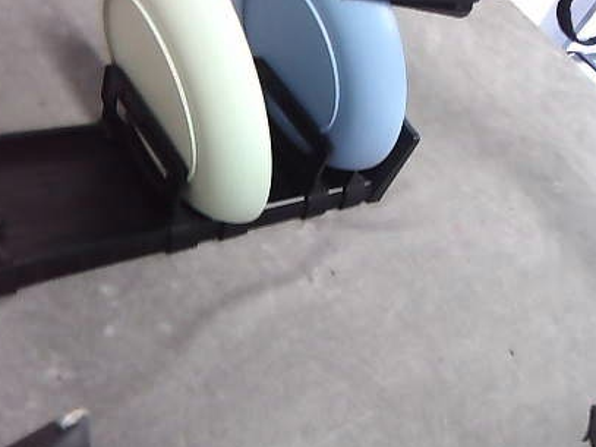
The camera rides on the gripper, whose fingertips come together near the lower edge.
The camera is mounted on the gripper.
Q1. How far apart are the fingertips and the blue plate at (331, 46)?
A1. 0.316 m

